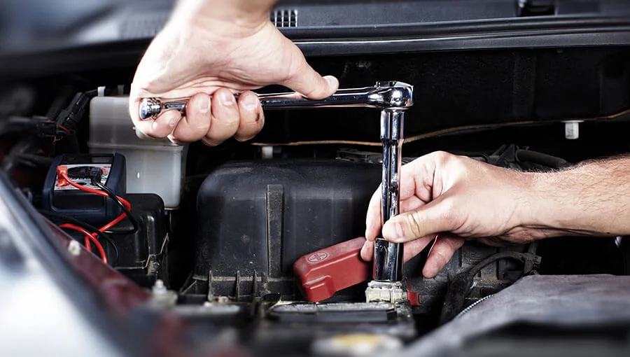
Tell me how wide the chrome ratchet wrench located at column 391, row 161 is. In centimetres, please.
21.1 cm, roughly.

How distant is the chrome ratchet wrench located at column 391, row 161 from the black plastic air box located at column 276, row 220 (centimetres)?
Around 15.3 cm, point to point.

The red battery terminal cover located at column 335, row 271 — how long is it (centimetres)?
Maybe 12.2 cm.

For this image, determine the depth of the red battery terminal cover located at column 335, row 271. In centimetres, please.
Close to 95.7 cm.

